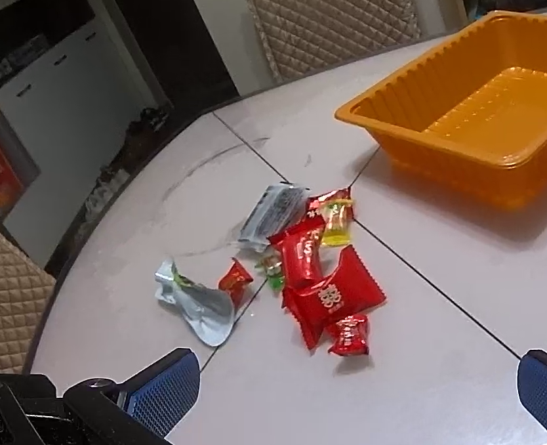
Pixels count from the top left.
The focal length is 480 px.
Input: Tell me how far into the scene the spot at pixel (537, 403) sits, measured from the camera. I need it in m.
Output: Estimated at 0.107 m.
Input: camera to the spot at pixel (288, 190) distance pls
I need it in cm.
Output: It's about 47.7 cm away.
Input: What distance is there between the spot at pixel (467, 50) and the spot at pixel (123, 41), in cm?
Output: 308.5 cm or so.
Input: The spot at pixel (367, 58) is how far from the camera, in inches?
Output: Close to 28.4 in.
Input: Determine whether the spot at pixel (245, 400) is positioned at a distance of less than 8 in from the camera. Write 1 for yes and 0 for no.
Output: 0
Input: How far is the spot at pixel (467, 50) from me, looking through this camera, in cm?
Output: 50.2 cm.
